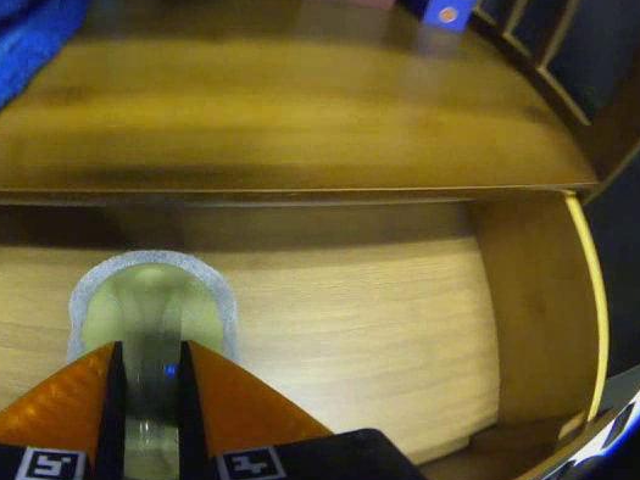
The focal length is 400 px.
The surface at (419, 338) — depth (meters)? 0.273m from the camera.
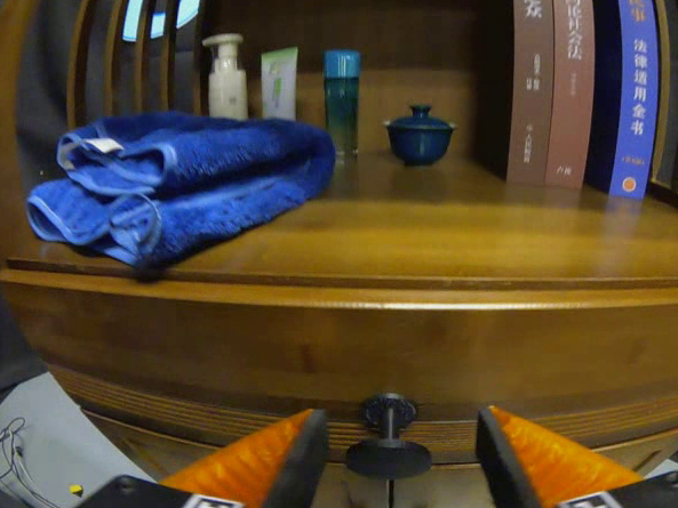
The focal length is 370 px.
The lidded cup at (419, 134) — depth (meters)? 0.328m from the camera.
